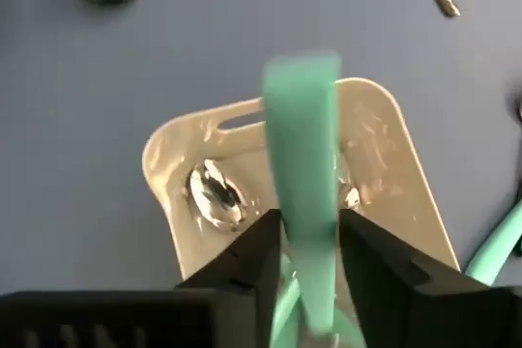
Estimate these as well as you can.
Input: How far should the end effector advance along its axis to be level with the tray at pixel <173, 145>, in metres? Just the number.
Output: 0.064
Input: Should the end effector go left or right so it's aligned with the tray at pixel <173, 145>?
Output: left
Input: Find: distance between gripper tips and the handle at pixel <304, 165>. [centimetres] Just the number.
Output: 3.0
